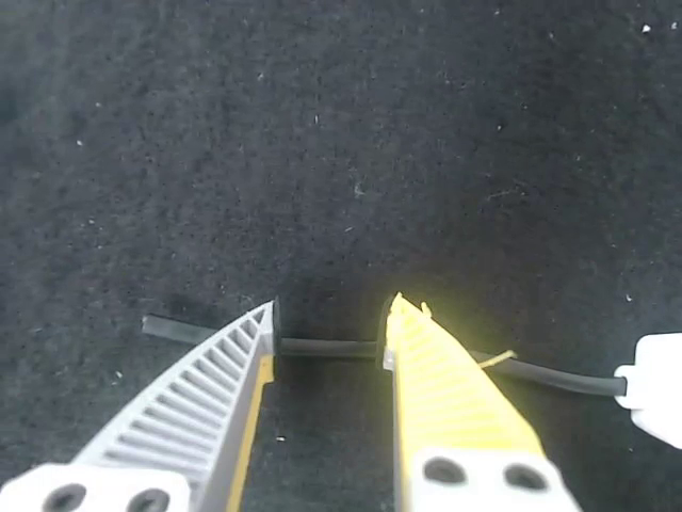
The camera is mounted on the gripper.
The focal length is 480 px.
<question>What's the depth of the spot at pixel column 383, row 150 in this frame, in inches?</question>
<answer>Estimated at 5.3 in.</answer>
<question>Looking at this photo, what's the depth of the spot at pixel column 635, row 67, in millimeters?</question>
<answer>I'd say 140 mm.</answer>
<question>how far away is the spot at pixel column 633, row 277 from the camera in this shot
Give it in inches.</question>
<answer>The spot at pixel column 633, row 277 sits about 5.5 in away.</answer>
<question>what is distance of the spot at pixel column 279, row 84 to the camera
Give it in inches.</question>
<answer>Its depth is about 5.2 in.</answer>
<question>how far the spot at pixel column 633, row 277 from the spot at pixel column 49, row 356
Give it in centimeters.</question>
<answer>roughly 16.1 cm</answer>
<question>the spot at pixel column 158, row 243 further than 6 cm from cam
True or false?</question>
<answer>true</answer>
